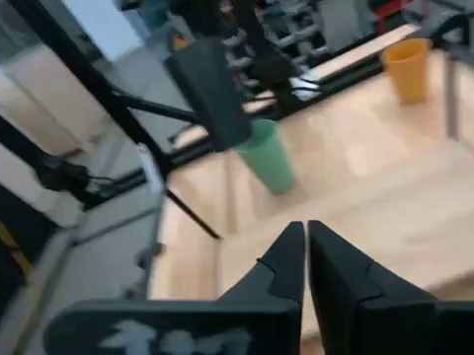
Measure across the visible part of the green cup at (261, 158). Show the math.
True size ≈ 7.0 cm
Opposite edges: (246, 164), (284, 151)
Size in the image = √((284 − 246)² + (164 − 151)²) = 40 px
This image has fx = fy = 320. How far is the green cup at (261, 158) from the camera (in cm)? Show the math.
Distance from the camera = focal length × true size / size in the image = 320 × 7.0 / 40 = 56.0 cm
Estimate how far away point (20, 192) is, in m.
2.812
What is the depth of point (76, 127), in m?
3.567
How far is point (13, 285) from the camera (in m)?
2.127
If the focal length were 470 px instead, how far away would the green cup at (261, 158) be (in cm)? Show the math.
Distance from the camera = focal length × true size / size in the image = 470 × 7.0 / 40 = 82.2 cm
